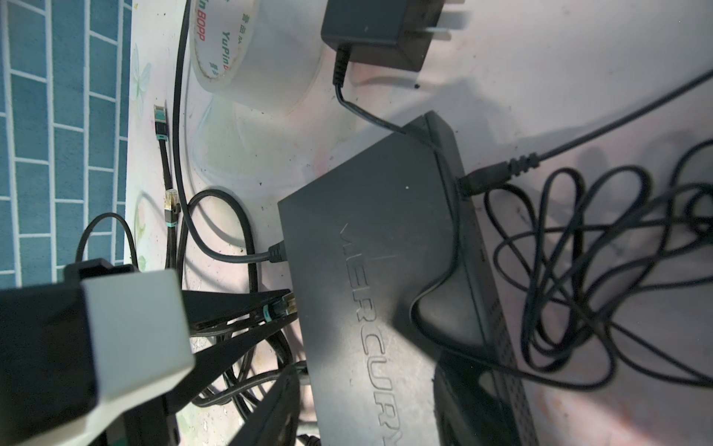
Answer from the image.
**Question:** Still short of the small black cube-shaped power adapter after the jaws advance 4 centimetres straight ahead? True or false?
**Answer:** true

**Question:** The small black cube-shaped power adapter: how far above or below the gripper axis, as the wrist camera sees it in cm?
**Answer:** up: 11 centimetres

